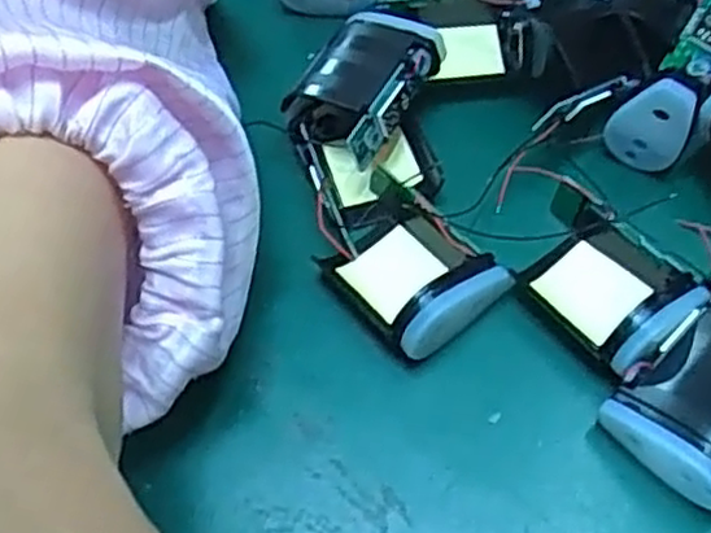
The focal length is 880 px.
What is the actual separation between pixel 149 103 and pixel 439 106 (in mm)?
112

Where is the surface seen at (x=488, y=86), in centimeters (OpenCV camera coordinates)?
(4.2, -5.7, 27.6)

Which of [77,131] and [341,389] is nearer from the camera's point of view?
[77,131]

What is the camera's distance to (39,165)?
18.2 centimetres

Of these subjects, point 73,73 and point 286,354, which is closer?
point 73,73

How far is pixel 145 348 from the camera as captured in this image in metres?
0.202

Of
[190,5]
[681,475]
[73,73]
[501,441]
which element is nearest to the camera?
[73,73]

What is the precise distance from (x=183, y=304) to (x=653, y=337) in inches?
4.49

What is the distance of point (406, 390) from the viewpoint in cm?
23.1

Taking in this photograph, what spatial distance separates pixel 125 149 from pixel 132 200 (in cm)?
1.2

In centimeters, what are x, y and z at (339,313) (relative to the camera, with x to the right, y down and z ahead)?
(-0.4, 1.3, 24.3)

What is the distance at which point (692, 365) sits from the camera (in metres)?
0.212

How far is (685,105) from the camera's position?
0.234 meters

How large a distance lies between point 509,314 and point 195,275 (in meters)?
0.089

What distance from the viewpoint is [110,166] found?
189 mm

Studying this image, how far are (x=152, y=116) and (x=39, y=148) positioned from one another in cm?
2.3

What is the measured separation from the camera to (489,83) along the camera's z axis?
27.4 cm

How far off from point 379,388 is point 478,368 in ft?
0.088

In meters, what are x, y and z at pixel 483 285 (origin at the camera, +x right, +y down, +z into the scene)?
(0.034, 0.005, 0.229)

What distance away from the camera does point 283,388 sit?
232 millimetres

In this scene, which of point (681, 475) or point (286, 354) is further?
point (286, 354)

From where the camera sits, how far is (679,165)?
253mm

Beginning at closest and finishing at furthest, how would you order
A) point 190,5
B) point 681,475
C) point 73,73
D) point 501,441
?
point 73,73
point 681,475
point 501,441
point 190,5
